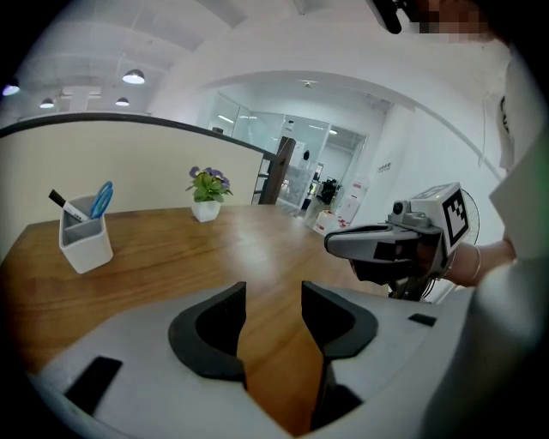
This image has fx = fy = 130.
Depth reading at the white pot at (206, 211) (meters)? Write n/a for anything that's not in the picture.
0.33
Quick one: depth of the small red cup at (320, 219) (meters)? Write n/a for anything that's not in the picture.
n/a
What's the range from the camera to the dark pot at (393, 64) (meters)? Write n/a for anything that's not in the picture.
n/a
